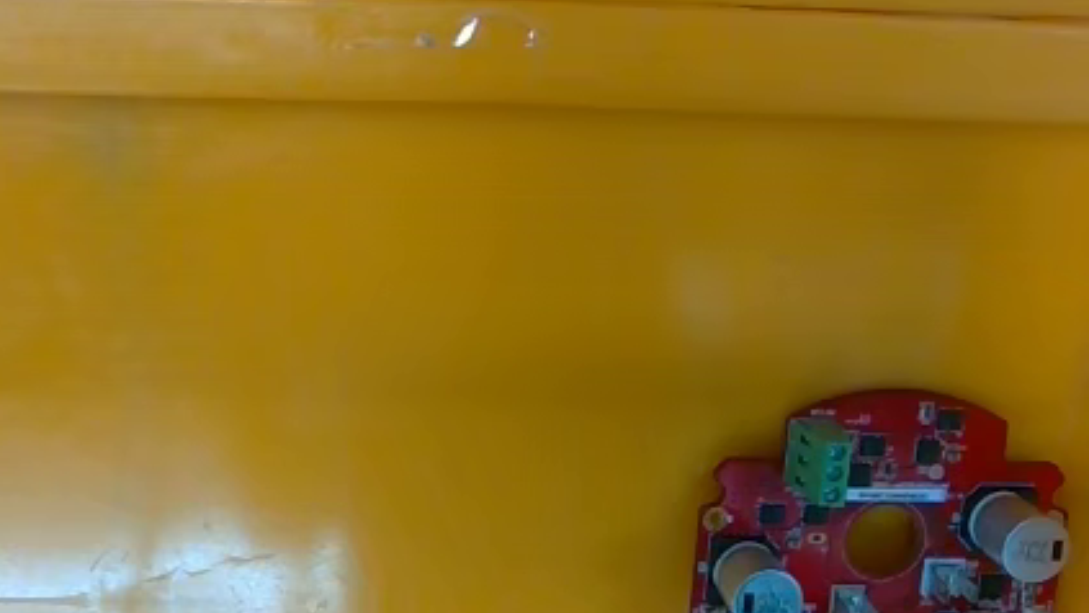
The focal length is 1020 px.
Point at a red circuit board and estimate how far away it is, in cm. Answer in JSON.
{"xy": [958, 452], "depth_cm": 23.8}
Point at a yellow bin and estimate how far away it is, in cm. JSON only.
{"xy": [343, 86], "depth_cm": 14.3}
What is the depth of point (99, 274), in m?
0.218
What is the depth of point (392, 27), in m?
0.140
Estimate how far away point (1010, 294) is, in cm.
23.1
